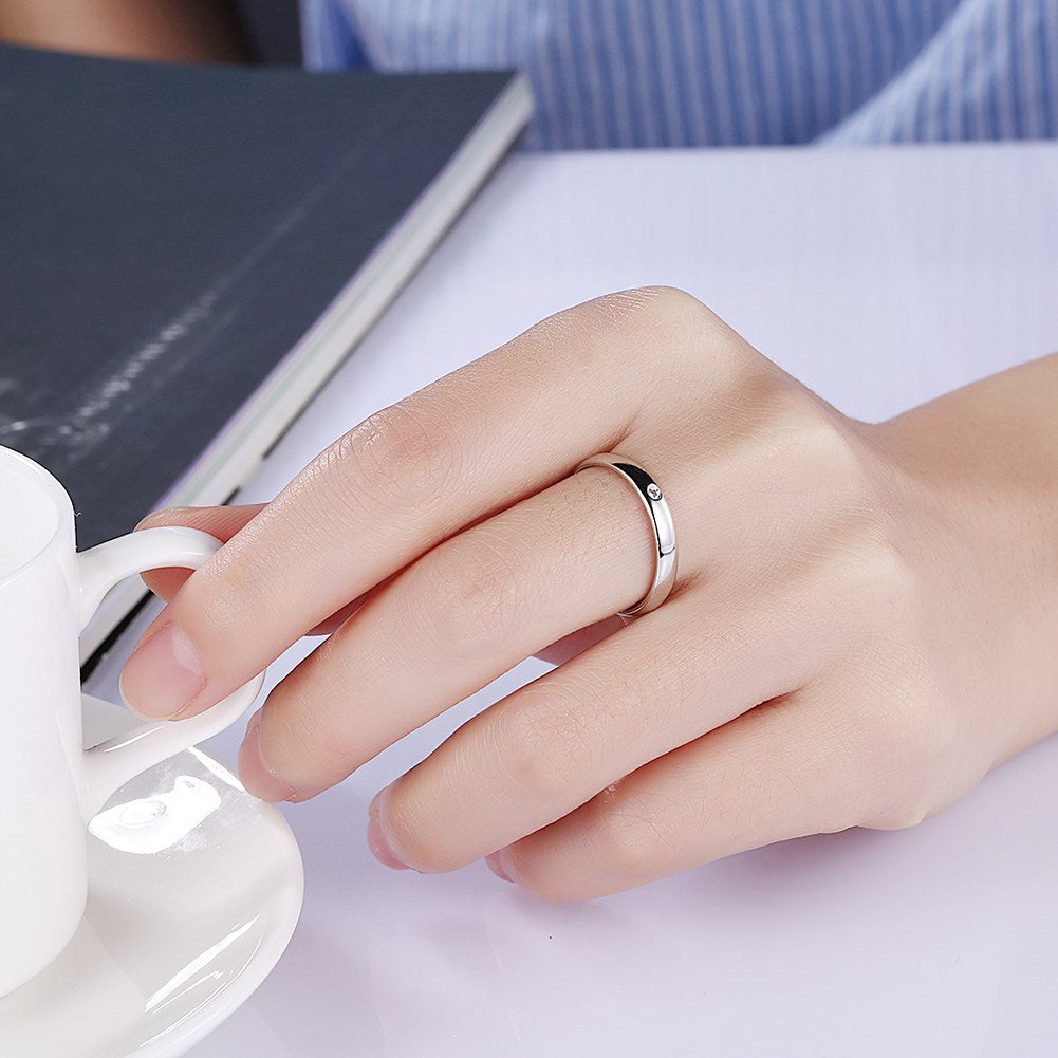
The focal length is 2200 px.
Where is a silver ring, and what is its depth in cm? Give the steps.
Pixel: (659, 525)
Opposite edges: (627, 458), (667, 598)
Span in the image = √((667 - 627)² + (598 - 458)²) = 146 px
Actual span ≈ 1.9 cm
Depth = focal length · actual span / span in the image = 2200 · 1.9 / 146 = 28.6 cm
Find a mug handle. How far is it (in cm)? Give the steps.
Pixel: (150, 734)
Opposite edges: (146, 769), (148, 531)
Span in the image = √((148 - 146)² + (769 - 531)²) = 238 px
Actual span ≈ 3.1 cm
Depth = focal length · actual span / span in the image = 2200 · 3.1 / 238 = 28.7 cm
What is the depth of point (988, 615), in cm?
31.8
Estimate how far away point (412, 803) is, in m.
0.292
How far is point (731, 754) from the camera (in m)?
0.295
